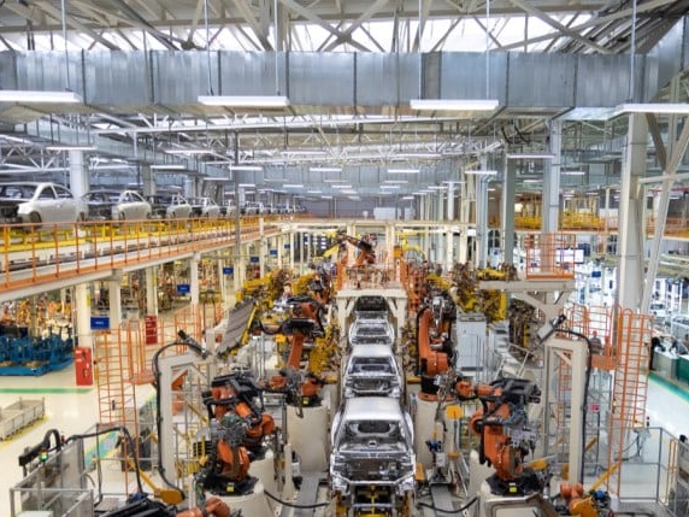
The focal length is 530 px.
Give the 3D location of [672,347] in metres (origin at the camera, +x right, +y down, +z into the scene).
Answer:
(11.45, 3.11, 17.58)

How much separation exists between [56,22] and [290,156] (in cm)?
1714

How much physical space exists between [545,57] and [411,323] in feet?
27.1

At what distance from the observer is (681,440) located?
294 inches

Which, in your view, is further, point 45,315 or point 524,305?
point 45,315

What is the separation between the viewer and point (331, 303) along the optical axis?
1635 cm

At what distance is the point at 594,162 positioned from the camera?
2250 cm

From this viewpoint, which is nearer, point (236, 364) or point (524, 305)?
point (236, 364)

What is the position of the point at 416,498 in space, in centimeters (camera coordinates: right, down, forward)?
(114, 379, 827)

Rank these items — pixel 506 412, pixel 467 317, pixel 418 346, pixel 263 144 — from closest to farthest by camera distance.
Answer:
pixel 506 412 < pixel 418 346 < pixel 467 317 < pixel 263 144

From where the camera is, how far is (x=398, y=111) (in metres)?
9.60

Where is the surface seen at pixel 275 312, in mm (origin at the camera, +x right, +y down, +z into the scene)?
(-2012, 1598, 15774)

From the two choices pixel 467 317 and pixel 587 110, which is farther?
pixel 467 317

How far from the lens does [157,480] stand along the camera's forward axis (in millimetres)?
9670

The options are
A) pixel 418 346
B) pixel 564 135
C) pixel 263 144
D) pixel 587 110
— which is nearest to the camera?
pixel 587 110

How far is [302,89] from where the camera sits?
9.04 m

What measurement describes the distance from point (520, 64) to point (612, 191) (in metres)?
27.3

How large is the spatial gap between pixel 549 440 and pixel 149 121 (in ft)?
57.5

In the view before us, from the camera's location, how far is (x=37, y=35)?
15.1 meters

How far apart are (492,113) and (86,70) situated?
7.19 m

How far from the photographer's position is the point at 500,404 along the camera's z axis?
6929 millimetres

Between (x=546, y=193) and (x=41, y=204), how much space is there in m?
14.0

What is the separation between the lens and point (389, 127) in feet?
75.6
